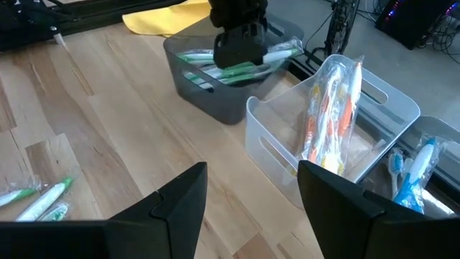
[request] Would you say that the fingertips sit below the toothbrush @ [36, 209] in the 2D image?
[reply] No.
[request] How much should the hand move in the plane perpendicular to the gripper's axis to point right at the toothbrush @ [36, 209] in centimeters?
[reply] Shift 21.4 centimetres to the left and 10.4 centimetres down.
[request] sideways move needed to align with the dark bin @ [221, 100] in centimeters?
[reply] 2.9 centimetres to the left.
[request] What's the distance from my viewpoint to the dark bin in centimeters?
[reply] 30.6 centimetres.
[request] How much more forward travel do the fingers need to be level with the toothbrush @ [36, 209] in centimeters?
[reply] Still 9.6 centimetres.
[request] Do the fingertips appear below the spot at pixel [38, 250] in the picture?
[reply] No.
